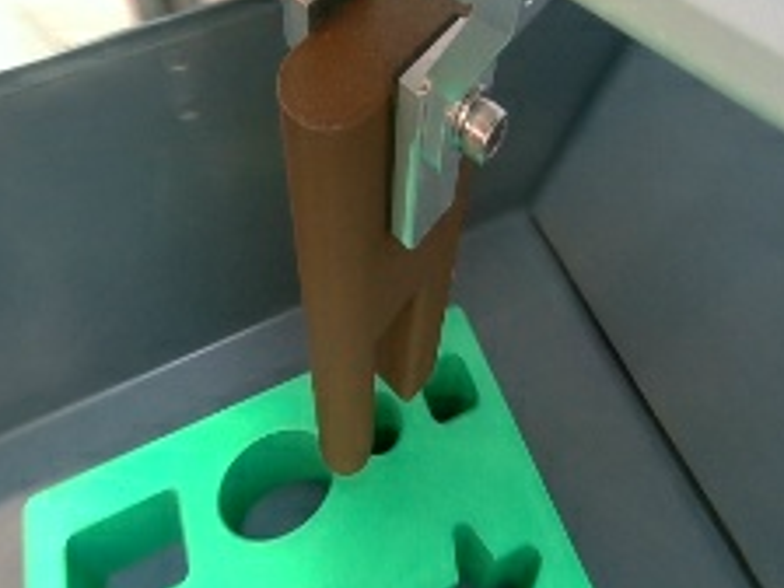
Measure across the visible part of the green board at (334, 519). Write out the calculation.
Actual span ≈ 24.2 cm
Opposite edges: (26, 519), (558, 519)
Apparent span = 558 - 26 = 532 px
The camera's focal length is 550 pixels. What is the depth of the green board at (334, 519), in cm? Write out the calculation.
Distance from the camera = focal length * actual span / apparent span = 550 * 24.2 / 532 = 25.0 cm
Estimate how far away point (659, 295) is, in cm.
31.8
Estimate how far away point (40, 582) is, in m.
0.235
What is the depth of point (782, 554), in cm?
26.4
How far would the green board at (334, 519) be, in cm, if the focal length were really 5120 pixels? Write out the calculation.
Distance from the camera = focal length * actual span / apparent span = 5120 * 24.2 / 532 = 232.9 cm
